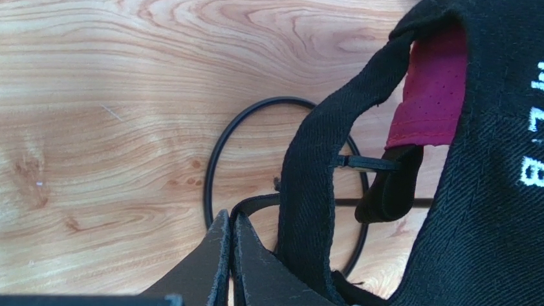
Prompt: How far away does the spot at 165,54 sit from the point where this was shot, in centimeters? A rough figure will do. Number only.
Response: 25

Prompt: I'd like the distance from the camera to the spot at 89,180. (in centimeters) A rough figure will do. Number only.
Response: 21

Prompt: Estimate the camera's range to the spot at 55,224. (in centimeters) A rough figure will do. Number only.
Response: 20

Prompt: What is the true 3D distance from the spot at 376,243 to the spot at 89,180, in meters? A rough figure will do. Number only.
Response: 0.23

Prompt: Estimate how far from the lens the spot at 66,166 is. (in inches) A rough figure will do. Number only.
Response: 8

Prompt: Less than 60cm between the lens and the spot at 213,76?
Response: Yes

